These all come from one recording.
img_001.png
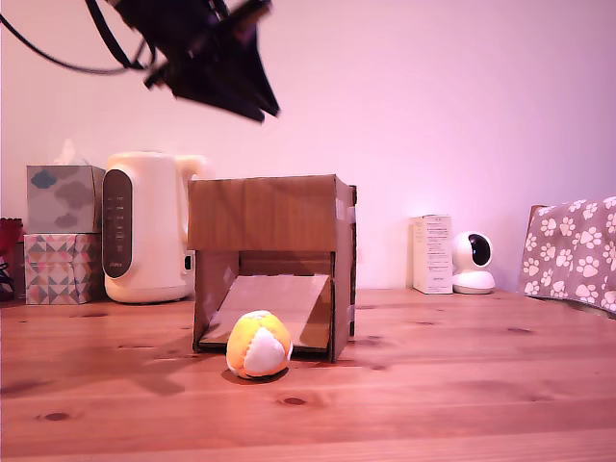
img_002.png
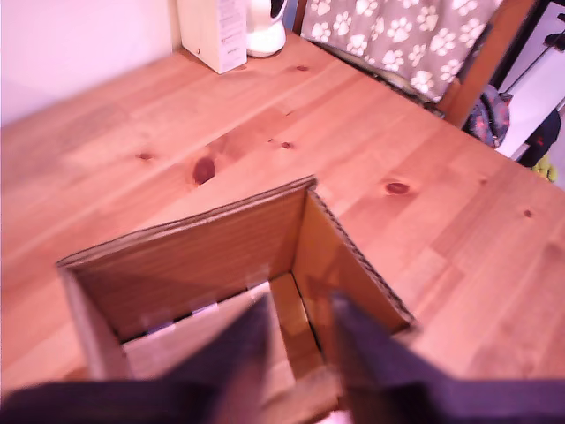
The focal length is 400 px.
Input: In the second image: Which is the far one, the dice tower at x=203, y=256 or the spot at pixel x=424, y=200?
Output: That's the spot at pixel x=424, y=200.
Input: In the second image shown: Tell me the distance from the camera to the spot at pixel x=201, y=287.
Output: The spot at pixel x=201, y=287 sits about 11.8 in away.
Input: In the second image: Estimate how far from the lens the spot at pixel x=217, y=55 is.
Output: 21.9 in.
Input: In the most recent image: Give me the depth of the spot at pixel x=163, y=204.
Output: Close to 17.1 in.
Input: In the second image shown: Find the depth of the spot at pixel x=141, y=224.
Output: Roughly 16.4 in from the viewpoint.
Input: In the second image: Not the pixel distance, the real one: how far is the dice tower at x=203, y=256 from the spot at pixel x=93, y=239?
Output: It comes to 7.7 in.
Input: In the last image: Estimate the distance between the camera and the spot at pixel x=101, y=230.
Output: Around 16.2 in.
